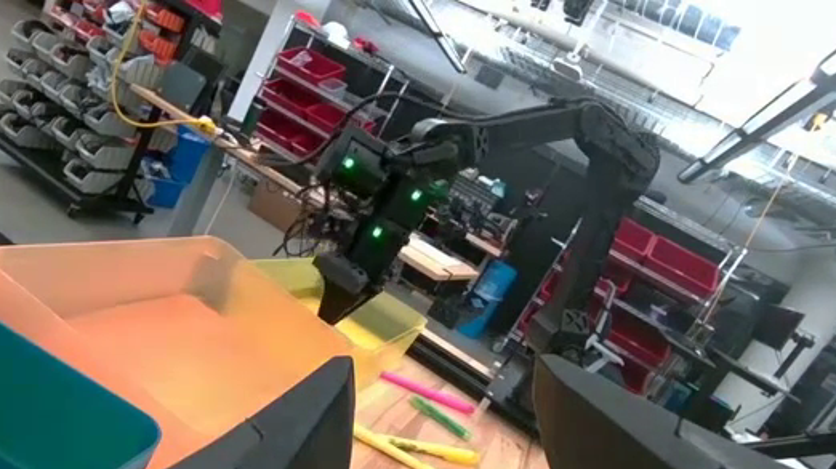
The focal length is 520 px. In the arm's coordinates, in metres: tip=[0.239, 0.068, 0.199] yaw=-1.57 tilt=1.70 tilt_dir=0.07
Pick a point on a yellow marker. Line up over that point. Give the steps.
Yellow marker: pixel (399, 455)
Going straight down, the gripper lands: below the picture
Error right in the picture ≈ 0.096 m
Error up in the picture ≈ 0.354 m
Picture right, in the arm's axes = (cos(yaw), sin(yaw)) = (cos(-1.57), sin(-1.57)) = (0.001, -1.000)
Picture up, in the arm's axes = (-sin(yaw), cos(yaw)) = (1.000, 0.001)
Move = error right · picture right + error up · picture up = 0.096 · (0.001, -1.000) + 0.354 · (1.000, 0.001) = (0.354, -0.096) m
Goal = tip + move = (0.239, 0.068) + (0.354, -0.096) = (0.593, -0.028) m
Length of the move = √(0.354² + (-0.096)²) = 0.367 m
Lined up to begin with (within 0.02 m)? 0.367 ≥ 0.02, so no
